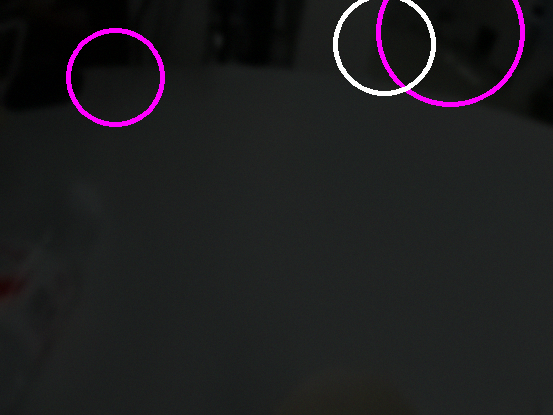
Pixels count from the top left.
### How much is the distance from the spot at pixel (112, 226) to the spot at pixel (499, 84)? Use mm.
3920

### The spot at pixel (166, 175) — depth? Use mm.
317

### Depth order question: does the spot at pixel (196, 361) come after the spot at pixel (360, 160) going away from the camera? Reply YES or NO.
NO

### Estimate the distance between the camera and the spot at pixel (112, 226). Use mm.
269

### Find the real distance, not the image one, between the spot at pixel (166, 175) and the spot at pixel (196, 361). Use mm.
166

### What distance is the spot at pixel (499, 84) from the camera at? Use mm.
3229

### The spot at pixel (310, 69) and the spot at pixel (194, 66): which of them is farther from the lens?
spot at pixel (310, 69)

